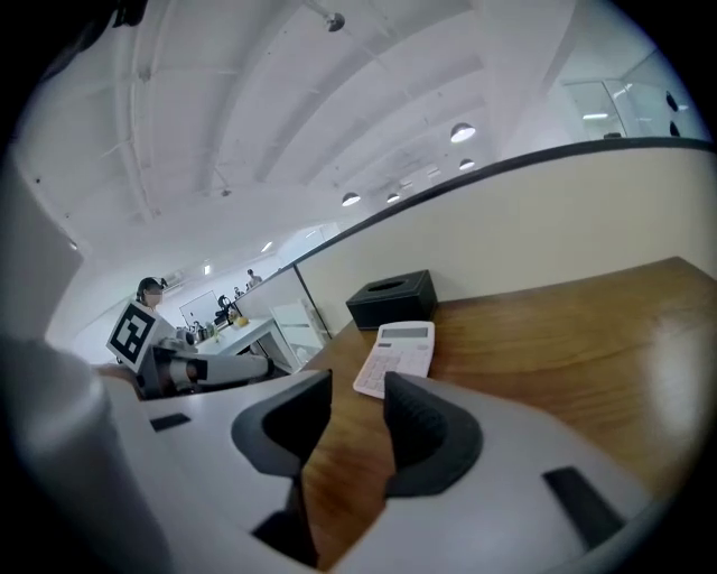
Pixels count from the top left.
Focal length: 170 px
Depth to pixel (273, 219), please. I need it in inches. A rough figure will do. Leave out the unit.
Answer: 155
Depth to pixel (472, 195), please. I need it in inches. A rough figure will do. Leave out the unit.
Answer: 11
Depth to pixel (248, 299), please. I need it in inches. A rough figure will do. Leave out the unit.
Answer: 57
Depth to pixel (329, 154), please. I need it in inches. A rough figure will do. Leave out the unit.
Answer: 130
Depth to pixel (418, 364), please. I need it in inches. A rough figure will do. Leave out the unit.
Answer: 10
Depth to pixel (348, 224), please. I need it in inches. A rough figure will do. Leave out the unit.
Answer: 212
